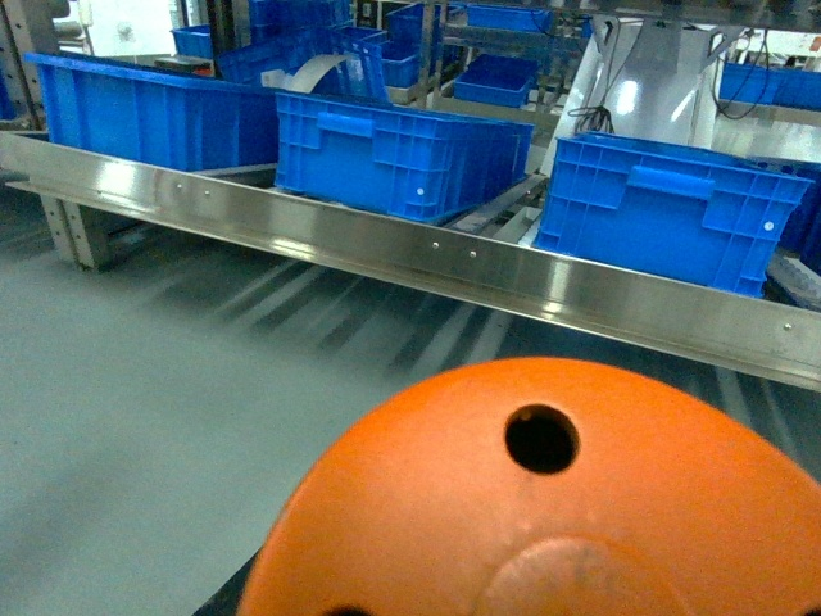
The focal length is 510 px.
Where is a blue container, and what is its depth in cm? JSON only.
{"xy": [690, 214], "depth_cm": 68.5}
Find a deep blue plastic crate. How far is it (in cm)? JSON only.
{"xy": [398, 161], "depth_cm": 81.4}
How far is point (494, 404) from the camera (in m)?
0.078
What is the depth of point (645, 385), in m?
0.082
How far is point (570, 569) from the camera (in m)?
0.061
